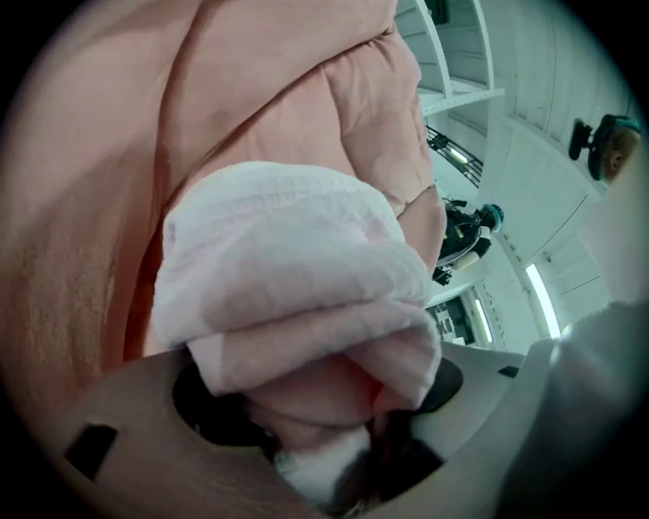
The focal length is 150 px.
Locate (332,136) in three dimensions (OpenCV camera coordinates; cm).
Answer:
(1.0, -15.4, 16.6)

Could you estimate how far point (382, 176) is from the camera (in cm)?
24.5

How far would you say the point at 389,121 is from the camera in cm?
17.1

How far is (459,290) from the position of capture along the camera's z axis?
9.466 ft

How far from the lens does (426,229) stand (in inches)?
13.91

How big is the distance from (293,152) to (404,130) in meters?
0.191

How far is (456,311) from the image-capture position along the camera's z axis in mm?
3372

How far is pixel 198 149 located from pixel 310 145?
4.60 inches

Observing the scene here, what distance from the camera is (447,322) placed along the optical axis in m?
3.415

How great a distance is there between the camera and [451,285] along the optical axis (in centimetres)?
271.7

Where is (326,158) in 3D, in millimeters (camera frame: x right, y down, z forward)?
(3, -127, 178)

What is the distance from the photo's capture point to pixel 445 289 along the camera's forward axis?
275.1 cm

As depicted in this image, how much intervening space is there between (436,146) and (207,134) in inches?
214.56

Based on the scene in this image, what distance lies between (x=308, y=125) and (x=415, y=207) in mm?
335

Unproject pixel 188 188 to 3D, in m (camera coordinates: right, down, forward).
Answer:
(-0.116, -0.059, 0.099)

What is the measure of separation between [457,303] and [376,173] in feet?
16.634

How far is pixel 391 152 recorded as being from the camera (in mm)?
212
